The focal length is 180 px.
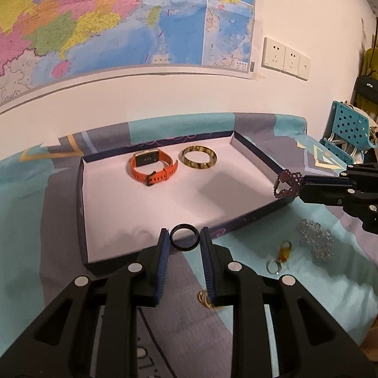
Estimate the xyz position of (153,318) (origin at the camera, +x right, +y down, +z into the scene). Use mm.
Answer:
(-31, 117, 129)

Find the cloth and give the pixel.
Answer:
[336, 288]

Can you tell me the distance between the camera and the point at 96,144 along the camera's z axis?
303mm

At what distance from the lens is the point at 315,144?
444mm

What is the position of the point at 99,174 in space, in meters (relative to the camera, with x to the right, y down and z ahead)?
(-0.143, -0.024, 0.260)

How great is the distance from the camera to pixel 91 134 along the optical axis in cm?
29.0

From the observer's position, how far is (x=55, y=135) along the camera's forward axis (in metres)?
0.265

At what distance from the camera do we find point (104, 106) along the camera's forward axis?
28.4cm

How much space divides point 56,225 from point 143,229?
0.121 m

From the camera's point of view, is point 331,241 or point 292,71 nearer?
point 331,241

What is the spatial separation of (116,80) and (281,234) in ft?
1.197

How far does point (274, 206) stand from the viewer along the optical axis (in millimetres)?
220

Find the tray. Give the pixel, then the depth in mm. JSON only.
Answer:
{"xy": [112, 209], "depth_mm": 213}

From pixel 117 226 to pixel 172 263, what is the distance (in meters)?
0.079

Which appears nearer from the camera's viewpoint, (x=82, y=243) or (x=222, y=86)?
(x=82, y=243)

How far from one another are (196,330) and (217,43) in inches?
18.40

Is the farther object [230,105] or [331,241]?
[230,105]

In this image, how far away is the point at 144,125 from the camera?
330 millimetres

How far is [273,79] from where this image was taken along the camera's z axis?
39.8 cm
